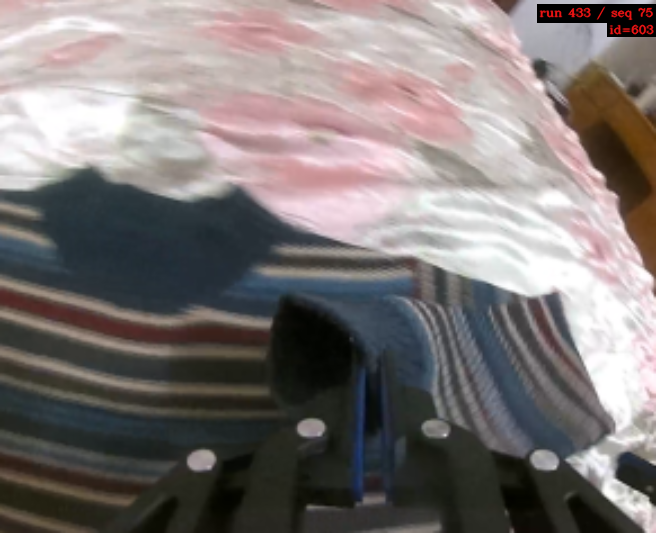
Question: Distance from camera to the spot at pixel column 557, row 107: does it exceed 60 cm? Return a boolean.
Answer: True

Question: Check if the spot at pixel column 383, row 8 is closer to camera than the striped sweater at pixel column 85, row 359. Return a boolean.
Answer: False

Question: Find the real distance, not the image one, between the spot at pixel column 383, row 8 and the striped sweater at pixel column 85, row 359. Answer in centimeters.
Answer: 78.7

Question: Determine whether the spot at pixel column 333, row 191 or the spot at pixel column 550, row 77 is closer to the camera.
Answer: spot at pixel column 333, row 191

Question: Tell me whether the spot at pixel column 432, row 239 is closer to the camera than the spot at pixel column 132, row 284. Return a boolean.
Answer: False

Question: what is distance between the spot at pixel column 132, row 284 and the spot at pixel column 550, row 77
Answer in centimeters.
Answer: 206.6

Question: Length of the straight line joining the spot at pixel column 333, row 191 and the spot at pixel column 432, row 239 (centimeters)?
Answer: 10.0

